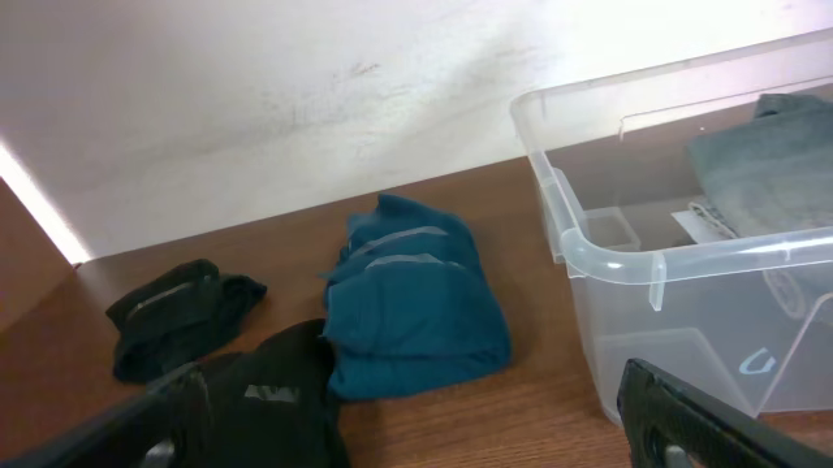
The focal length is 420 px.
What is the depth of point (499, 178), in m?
0.574
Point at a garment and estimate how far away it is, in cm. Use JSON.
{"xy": [177, 317], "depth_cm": 39.0}
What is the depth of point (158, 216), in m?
0.651
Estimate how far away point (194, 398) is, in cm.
8.9
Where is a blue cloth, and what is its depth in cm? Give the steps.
Pixel: (418, 332)
Edges: (327, 303), (486, 284)
Apparent span = sqrt((486 - 327)^2 + (303 - 284)^2) = 160 px
Actual span ≈ 11.4 cm
Depth = focal length * actual span / apparent span = 420 * 11.4 / 160 = 29.9 cm
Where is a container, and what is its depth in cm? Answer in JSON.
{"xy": [683, 306], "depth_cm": 17.3}
